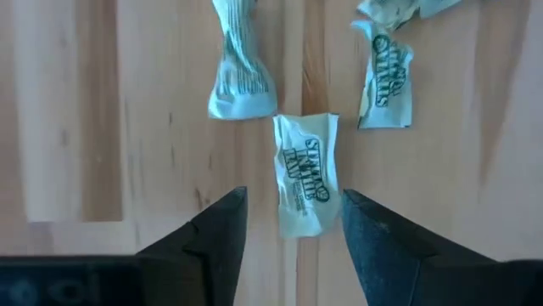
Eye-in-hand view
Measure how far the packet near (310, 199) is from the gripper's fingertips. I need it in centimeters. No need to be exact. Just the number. 3
